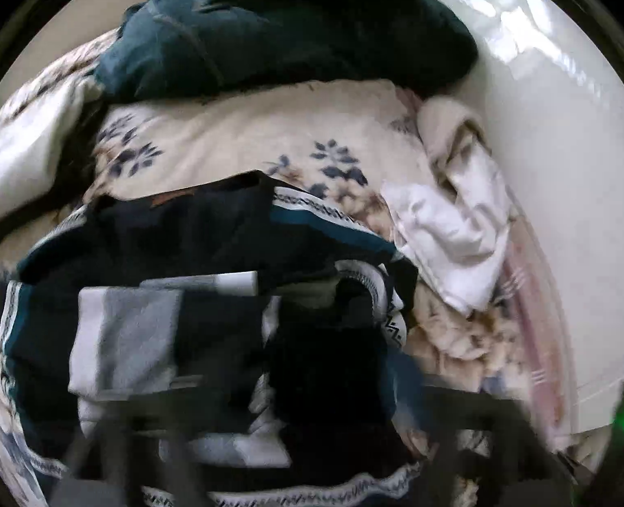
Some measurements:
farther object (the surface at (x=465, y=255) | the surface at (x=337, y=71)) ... surface at (x=337, y=71)
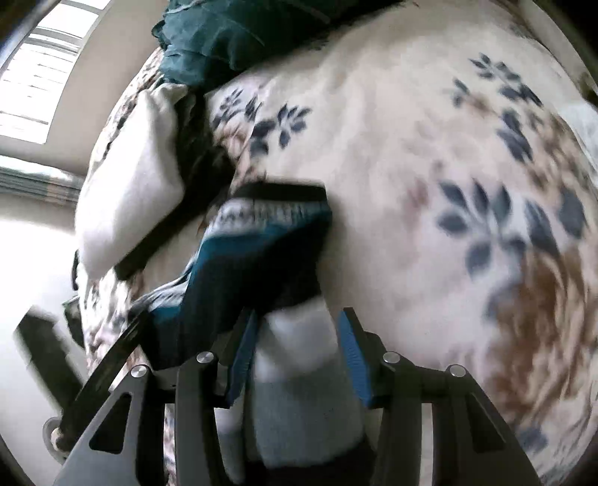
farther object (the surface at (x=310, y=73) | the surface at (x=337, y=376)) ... surface at (x=310, y=73)
